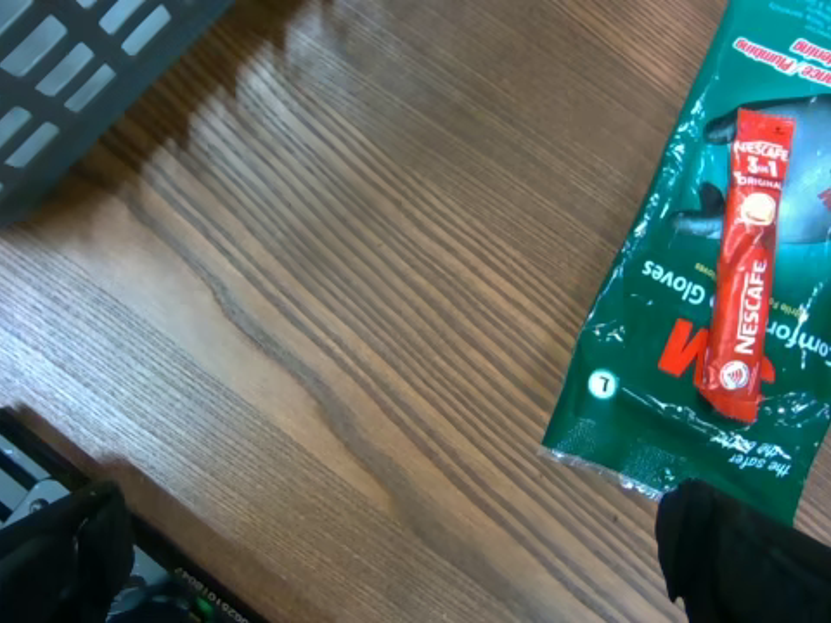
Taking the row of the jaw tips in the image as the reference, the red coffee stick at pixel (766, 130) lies above it.
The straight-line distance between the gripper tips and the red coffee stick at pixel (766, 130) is 11.6in.
